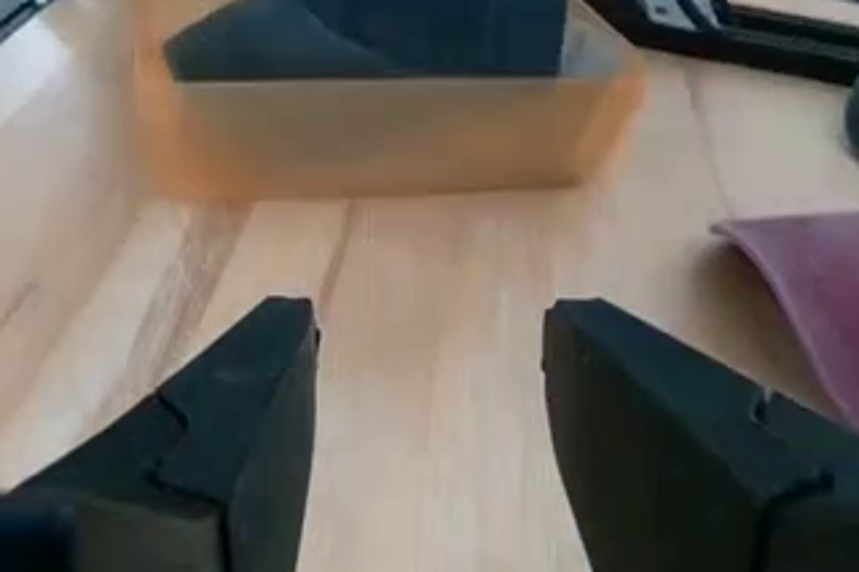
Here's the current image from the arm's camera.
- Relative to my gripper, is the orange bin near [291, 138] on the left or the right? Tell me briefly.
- Hmm, left.
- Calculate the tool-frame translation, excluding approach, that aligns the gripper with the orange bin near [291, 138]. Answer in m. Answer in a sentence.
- Move 0.04 m to the left and 0.07 m down.
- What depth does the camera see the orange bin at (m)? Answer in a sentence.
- The depth is 0.39 m.
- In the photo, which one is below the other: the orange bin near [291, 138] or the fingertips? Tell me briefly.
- In the photo, the fingertips are below the orange bin near [291, 138].
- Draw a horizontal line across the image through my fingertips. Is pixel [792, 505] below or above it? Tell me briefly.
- Pixel [792, 505] appears below the fingertips in the image.
